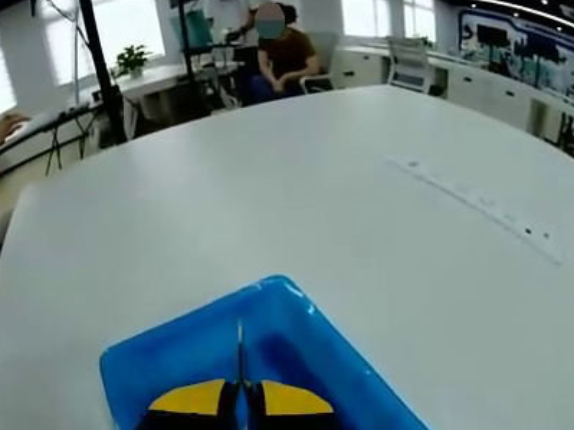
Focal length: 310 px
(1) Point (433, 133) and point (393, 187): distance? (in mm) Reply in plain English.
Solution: Measured point to point, point (433, 133) and point (393, 187) are 281 mm apart.
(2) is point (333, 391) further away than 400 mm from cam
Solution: No.
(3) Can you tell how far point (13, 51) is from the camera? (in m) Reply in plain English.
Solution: From the viewpoint of this photo, point (13, 51) is 2.182 m away.
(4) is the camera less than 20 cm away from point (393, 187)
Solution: No.
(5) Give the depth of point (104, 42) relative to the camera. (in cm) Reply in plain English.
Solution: Point (104, 42) is at a depth of 293.0 cm.
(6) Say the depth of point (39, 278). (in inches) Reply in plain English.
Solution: Along the camera's viewing axis, point (39, 278) is 9.7 in out.
